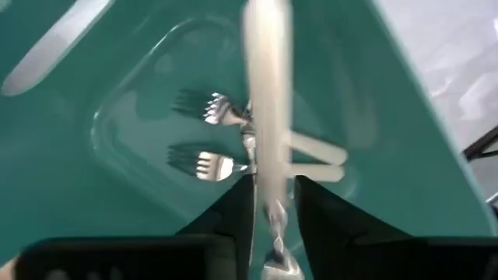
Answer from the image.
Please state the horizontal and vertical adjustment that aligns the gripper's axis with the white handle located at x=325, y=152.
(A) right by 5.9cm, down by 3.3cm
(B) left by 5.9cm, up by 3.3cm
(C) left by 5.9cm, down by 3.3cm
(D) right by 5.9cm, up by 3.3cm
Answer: A
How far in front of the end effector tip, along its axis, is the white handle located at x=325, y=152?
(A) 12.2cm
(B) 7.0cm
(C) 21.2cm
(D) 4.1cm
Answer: A
